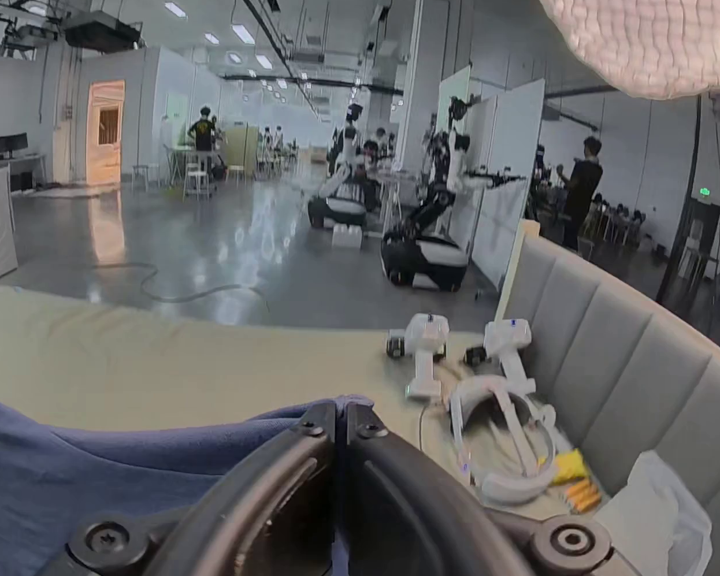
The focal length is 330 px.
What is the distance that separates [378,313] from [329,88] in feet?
19.336

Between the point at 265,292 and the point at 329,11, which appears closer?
the point at 265,292

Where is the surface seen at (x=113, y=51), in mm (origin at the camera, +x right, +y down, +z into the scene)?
(-5102, -4826, 4271)

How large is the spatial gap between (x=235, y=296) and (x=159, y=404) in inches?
61.54

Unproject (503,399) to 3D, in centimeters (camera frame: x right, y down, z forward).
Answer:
(29.7, 23.3, 61.9)

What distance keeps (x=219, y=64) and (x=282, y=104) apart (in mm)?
1913

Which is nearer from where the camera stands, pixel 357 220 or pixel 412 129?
pixel 357 220

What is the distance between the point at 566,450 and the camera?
57.0 centimetres

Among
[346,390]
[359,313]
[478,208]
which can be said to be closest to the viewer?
[346,390]

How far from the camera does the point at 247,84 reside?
5851mm

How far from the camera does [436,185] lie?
2457 millimetres

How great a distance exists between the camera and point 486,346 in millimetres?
849

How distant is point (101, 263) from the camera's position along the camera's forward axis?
2198 millimetres

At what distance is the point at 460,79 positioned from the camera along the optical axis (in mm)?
3075

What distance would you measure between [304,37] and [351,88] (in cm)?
179.6

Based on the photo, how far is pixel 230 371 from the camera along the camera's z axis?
740mm

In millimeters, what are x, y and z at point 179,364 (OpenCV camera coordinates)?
(-441, 196, 718)

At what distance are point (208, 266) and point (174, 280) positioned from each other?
0.370 metres

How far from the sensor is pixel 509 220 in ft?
8.261

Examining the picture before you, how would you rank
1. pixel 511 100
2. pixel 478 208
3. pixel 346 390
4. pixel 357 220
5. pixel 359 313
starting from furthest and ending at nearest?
pixel 357 220, pixel 478 208, pixel 511 100, pixel 359 313, pixel 346 390

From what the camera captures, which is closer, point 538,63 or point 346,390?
point 346,390

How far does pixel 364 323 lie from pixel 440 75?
16.409 feet

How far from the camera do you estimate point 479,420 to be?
2.223 ft
